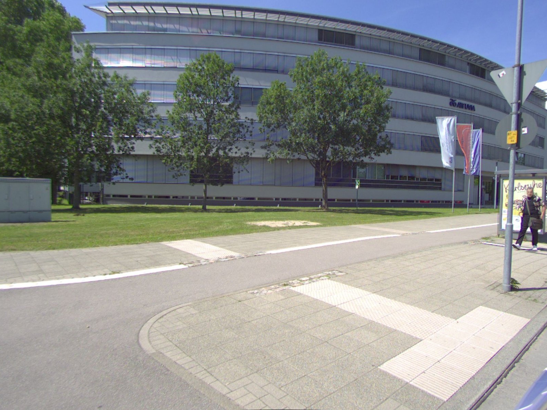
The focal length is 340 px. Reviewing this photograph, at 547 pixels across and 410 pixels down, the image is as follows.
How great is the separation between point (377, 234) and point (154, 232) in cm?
713

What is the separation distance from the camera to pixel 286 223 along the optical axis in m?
13.6

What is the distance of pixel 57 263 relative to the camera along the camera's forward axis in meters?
6.39

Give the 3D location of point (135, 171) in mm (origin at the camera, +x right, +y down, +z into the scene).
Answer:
(-13465, -3175, 33666)

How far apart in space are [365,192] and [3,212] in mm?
30756

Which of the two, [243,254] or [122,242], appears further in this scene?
[122,242]

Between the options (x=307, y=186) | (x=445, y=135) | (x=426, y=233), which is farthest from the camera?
(x=307, y=186)

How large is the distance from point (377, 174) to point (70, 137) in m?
28.4

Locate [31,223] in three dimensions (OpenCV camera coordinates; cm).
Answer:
(-881, 65, 1268)

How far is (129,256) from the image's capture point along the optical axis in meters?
7.09

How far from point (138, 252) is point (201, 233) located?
2826 mm

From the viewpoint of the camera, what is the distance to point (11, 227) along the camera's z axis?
37.4ft

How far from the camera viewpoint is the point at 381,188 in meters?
36.7

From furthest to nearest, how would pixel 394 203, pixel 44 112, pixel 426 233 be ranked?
pixel 394 203, pixel 44 112, pixel 426 233

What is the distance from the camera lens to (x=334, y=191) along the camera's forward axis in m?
35.3

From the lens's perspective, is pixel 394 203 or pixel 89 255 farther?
pixel 394 203

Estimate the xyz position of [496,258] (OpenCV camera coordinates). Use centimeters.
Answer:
(505, 118, 756)

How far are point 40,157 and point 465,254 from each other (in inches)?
894

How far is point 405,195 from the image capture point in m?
37.8

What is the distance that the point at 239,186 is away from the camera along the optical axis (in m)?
33.8

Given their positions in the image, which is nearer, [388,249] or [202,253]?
[202,253]

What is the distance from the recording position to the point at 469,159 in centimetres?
2761

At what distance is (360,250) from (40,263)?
669 cm
